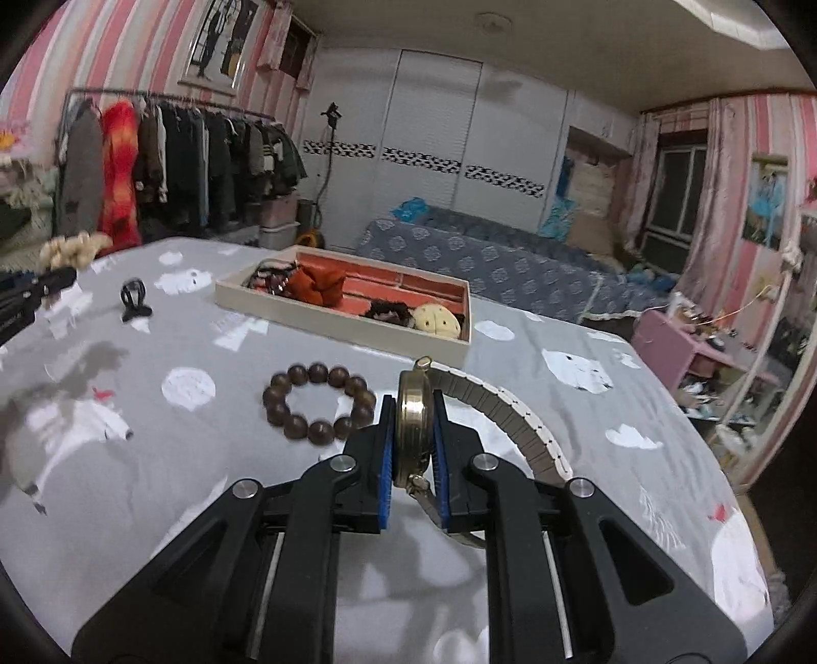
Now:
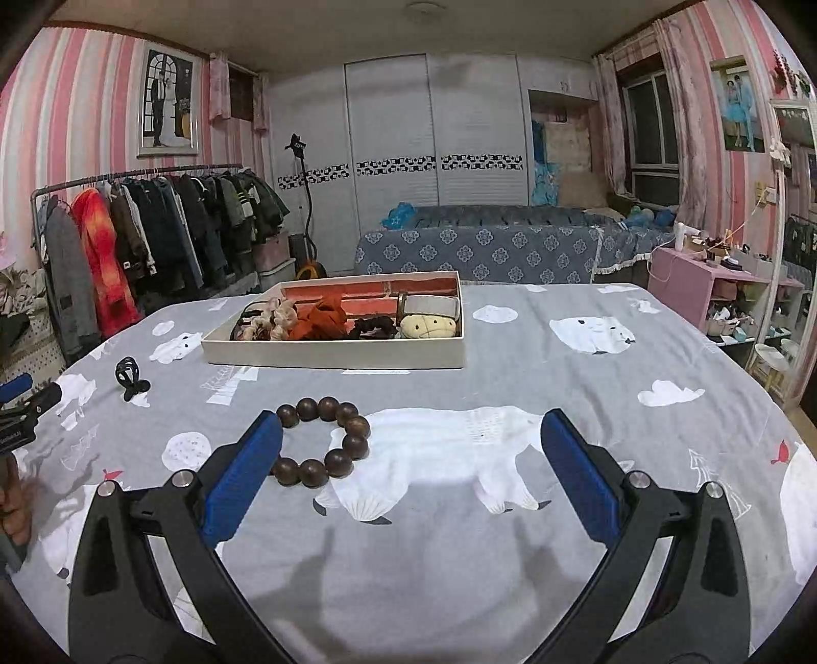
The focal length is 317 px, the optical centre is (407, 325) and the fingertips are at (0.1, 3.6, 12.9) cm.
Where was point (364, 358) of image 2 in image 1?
[375, 339]
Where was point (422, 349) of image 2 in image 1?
[428, 344]
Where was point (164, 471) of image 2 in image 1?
[163, 402]
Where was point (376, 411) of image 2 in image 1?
[379, 389]
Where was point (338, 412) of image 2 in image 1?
[348, 382]
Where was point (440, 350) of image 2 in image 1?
[444, 349]
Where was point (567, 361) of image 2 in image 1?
[551, 387]
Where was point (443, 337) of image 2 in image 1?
[449, 339]
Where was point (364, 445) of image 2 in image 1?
[371, 418]
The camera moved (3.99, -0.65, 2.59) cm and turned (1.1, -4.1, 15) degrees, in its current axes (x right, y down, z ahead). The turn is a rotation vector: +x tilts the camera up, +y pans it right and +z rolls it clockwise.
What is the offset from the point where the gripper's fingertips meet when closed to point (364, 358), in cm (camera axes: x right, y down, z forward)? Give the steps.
Same point in image 1: (375, 339)
Lens distortion: small
With the camera's turn undone = (375, 339) rotated by (-1.1, 4.1, -15) degrees = (403, 350)
Shift in x = 403 - 364 = 39 px
Pixels from centre = 403 - 407 = -4 px
Depth = (focal length * move right - pixels from centre * move ahead) / shift = (317 * 3.99 - (-4) * 2.59) / 39 = (1264.83 - (-10.36)) / 39 = 1275.19 / 39 = 32.7 cm
Right of the camera = (x - centre x) * depth / focal length = (364 - 407) * 32.7 / 317 = -4.4 cm
Down from the camera = (y - centre y) * depth / focal length = (358 - 325) * 32.7 / 317 = 3.4 cm
Offset = (right, down, depth) - fingertips = (-4.4, 3.4, 32.7) - (0.1, 3.6, 12.9) = (-4.5, -0.2, 19.8) cm
Between the fingers? no
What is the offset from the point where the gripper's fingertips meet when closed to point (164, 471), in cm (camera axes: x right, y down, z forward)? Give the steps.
Same point in image 1: (163, 402)
Lens distortion: too large to triangulate
Estimated depth ~ 18.7 cm
Right of the camera ~ -20.8 cm
Down from the camera ~ 12.5 cm
Offset = (right, down, depth) - fingertips = (-20.8, 12.5, 18.7) - (0.1, 3.6, 12.9) = (-20.9, 8.9, 5.8) cm
Between the fingers? no
